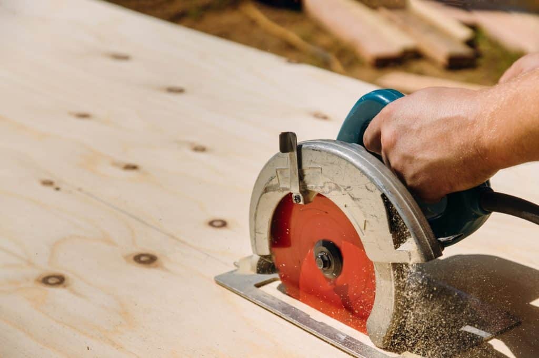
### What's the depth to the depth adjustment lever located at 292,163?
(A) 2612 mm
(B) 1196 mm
(B)

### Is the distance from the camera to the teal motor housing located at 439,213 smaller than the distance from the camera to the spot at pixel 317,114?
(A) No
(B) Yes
(B)

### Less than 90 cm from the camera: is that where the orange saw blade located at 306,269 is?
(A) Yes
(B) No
(B)

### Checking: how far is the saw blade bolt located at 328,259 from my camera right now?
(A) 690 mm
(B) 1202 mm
(B)

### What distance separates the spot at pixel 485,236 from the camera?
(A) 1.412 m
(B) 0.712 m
(A)

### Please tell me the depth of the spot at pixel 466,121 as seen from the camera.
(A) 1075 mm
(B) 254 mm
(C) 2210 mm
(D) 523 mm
(A)

